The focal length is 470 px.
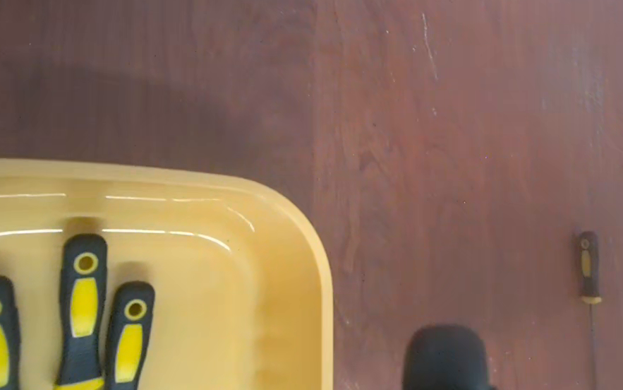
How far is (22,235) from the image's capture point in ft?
0.83

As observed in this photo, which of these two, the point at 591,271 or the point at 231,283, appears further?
the point at 591,271

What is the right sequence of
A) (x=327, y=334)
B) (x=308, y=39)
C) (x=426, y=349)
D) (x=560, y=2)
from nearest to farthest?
(x=426, y=349) < (x=327, y=334) < (x=308, y=39) < (x=560, y=2)

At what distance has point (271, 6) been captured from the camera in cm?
31.6

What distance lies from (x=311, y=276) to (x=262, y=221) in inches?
1.38

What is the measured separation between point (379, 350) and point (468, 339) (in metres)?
0.23

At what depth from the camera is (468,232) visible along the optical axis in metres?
0.36

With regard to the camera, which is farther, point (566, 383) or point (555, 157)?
point (555, 157)

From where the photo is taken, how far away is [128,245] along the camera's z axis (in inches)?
10.50

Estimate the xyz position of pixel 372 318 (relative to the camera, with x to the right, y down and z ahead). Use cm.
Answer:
(4.1, 7.4, 31.6)

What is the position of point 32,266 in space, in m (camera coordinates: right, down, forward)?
(-0.115, 0.027, 0.253)

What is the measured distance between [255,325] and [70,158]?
11.8cm

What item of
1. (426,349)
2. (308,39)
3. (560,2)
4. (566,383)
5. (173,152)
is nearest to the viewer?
(426,349)

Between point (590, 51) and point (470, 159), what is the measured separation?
0.25 metres

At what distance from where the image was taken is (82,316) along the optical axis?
9.61 inches

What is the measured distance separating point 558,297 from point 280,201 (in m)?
0.29

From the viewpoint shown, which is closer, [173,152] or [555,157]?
[173,152]

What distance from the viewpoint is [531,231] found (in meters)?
0.39

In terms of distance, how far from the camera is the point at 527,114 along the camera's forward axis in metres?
0.41

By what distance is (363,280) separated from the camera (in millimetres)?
318

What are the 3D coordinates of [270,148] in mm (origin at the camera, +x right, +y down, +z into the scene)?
(-21, -27, 303)

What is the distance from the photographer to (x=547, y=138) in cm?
41.6

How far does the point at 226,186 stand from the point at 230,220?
42 millimetres
